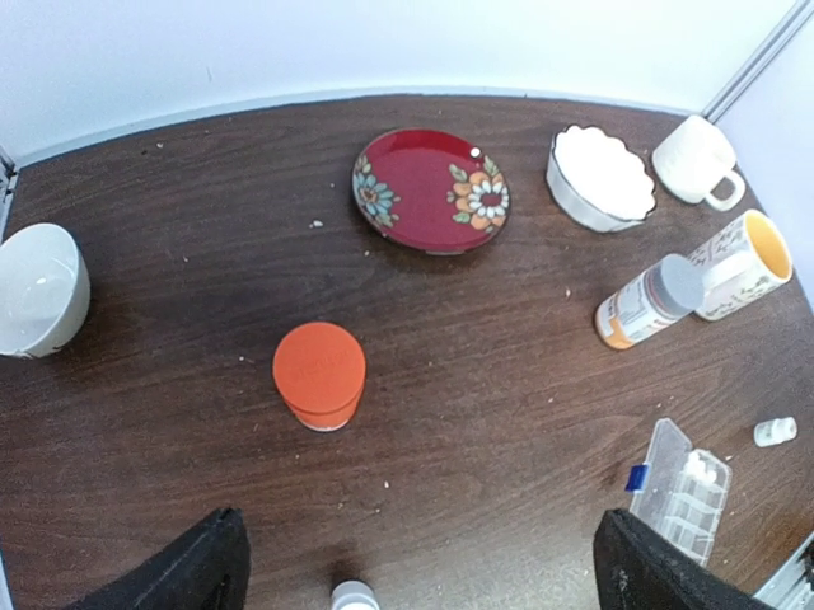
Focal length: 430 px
Does sliding the cream mug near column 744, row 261 across to the orange cap near column 318, row 367 bring it closer to the camera or take it farther from the camera? -> Closer
Which lateral direction increases the gripper's distance from the small white bottle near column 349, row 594? -> Right
Should the cream mug go left or right if it is to be horizontally centred in this photo? -> Left
Moving 210 mm along the pointing direction, do the gripper's fingertips overshoot the small white bottle? Return a boolean. -> True
Would the fingers be to the right of the orange cap near column 318, row 367 in this picture? Return a boolean. -> True
In this photo, which way must the orange cap near column 318, row 367 travel vertically to reach the small white bottle: up or down? -> Down
In the image, does the orange cap near column 318, row 367 appear up or down from the cream mug? -> Down
